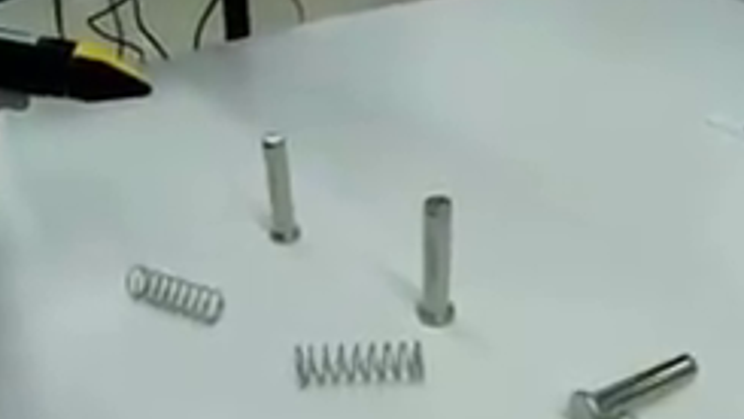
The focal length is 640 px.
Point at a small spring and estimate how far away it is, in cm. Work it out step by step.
Pixel: (323, 365)
Edge pixels: (295, 366), (423, 361)
Size in pixels = √((423 − 295)² + (366 − 361)²) = 128 px
Actual size ≈ 5.3 cm
Depth = focal length × actual size ÷ size in pixels = 640 × 5.3 ÷ 128 = 26.5 cm
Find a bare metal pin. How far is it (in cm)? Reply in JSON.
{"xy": [283, 229], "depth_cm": 33.5}
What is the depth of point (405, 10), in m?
0.78
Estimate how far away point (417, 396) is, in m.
0.25
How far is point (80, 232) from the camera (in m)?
0.34
